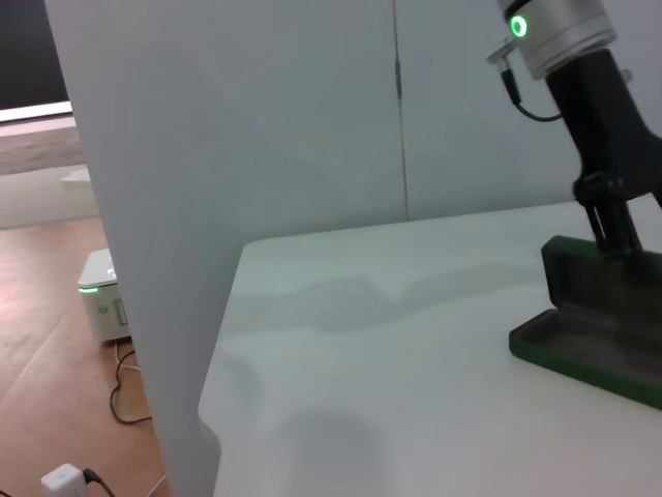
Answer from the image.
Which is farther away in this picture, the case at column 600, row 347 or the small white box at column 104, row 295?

small white box

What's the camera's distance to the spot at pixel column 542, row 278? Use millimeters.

617

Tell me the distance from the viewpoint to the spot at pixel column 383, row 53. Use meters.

0.731

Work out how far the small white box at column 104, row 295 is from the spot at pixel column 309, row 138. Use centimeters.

155.1

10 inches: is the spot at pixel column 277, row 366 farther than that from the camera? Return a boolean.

true

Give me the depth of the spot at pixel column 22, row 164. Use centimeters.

379.4

